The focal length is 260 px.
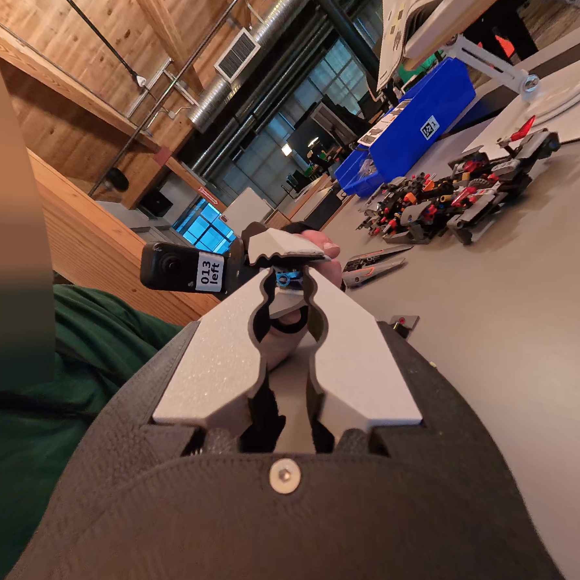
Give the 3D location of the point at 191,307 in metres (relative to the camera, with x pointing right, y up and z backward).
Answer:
(-0.299, -0.058, -0.789)

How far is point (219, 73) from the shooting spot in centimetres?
409.8

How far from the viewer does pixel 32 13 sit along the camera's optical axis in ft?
7.691

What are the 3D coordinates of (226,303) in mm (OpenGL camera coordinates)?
(-25, -6, -102)

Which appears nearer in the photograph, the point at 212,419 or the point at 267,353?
the point at 212,419

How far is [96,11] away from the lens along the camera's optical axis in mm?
2707

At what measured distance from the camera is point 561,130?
0.282 metres

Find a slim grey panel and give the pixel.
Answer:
(375, 263)

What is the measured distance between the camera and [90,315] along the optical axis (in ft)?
1.170

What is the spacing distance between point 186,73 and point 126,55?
3.153 feet

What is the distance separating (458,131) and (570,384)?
0.583 metres

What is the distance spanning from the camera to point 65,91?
2.679 meters

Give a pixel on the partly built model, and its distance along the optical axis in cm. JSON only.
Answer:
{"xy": [466, 199], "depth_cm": 27.2}

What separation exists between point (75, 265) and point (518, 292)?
3.070 ft

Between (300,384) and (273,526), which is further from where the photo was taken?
(300,384)

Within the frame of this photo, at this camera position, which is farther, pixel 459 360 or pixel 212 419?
pixel 459 360

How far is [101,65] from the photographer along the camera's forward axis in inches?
124.61

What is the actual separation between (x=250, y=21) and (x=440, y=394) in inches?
235.94

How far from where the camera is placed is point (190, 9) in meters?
3.555
